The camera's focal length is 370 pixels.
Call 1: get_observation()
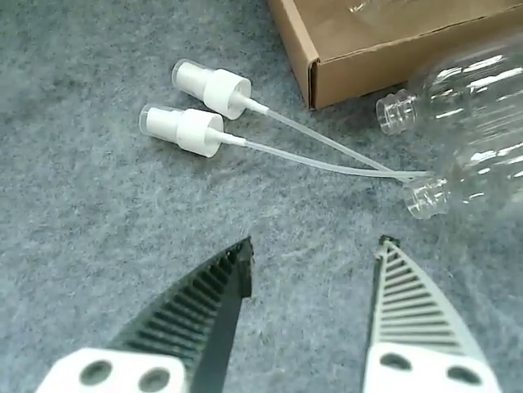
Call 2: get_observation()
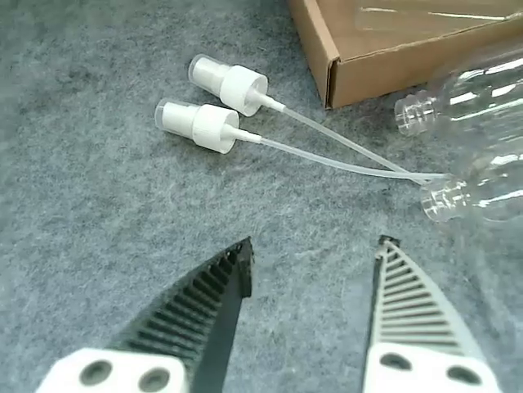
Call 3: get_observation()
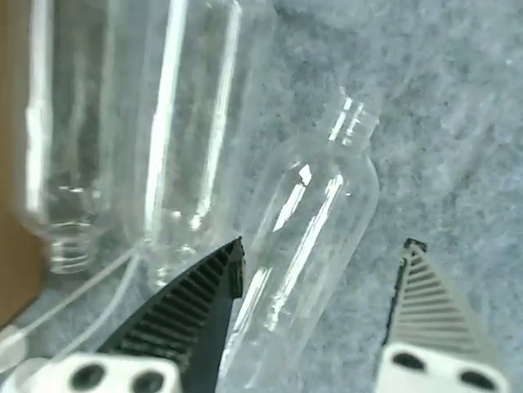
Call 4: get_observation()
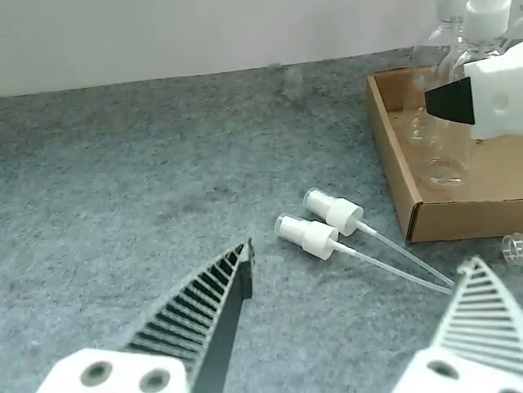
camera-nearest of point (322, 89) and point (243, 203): point (243, 203)
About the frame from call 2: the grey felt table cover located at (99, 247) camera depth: 194 millimeters
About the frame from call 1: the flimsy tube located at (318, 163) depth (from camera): 189 millimeters
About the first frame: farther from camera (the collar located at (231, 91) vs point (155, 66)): point (155, 66)
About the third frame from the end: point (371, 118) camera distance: 197 millimeters
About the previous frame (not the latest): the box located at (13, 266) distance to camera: 154 millimeters
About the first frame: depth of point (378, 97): 200 millimeters
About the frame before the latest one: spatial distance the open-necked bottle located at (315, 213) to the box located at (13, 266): 128 millimeters
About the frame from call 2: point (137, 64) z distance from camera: 227 millimeters
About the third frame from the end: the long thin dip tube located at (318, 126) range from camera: 194 millimeters
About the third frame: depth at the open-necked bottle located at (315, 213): 156 millimeters
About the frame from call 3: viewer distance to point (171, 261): 175 millimeters
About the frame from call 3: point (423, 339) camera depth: 81 millimeters
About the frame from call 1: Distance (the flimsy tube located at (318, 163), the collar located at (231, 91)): 58 millimeters
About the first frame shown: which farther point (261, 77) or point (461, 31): point (261, 77)
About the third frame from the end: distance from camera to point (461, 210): 156 millimeters
